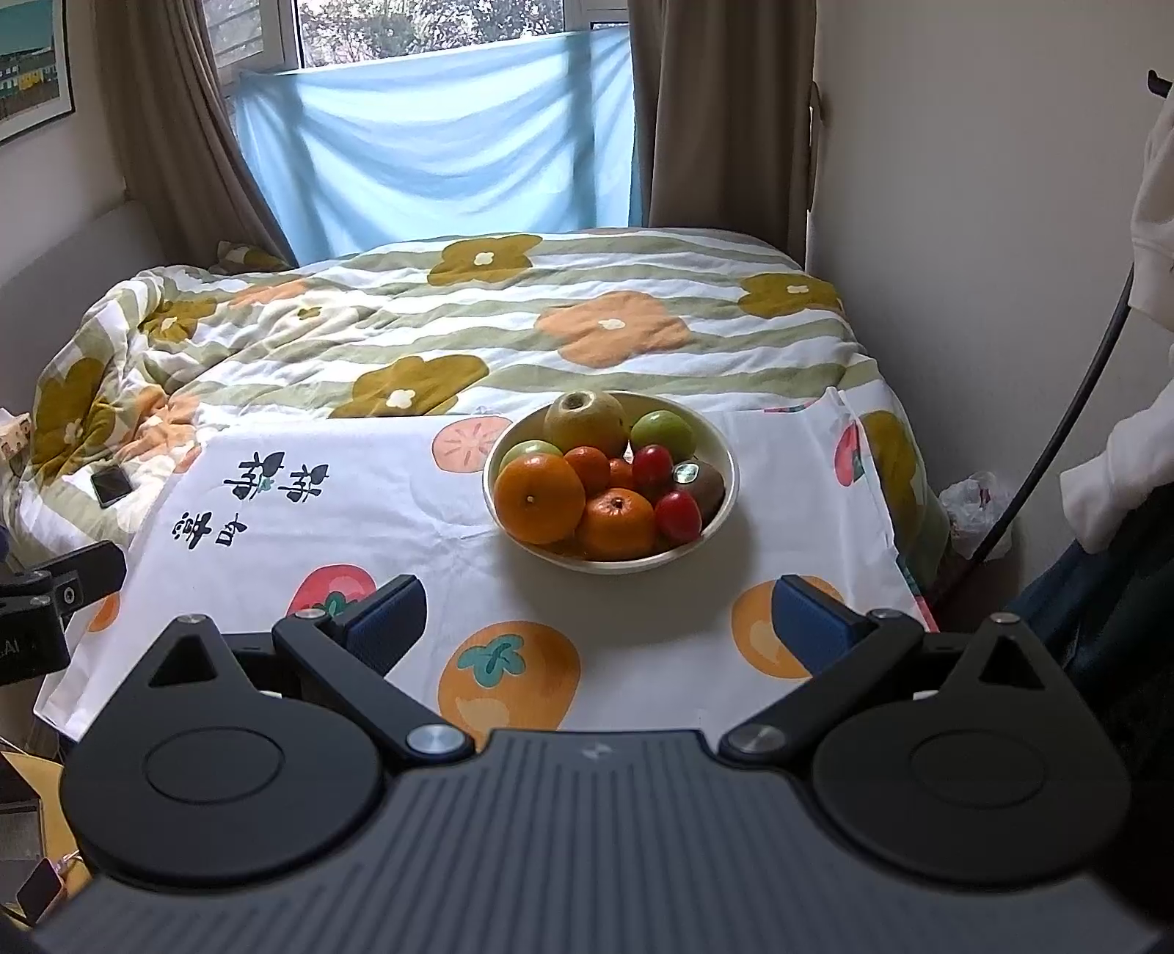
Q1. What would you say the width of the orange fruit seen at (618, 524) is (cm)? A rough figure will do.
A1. Approximately 5 cm.

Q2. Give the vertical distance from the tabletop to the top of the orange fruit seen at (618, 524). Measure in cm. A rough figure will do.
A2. Approximately 5 cm.

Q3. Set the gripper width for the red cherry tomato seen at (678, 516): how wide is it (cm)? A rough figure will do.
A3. Approximately 3 cm.

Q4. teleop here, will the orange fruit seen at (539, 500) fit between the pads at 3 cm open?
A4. No.

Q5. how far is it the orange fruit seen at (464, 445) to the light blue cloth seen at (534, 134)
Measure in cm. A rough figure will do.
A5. Approximately 137 cm.

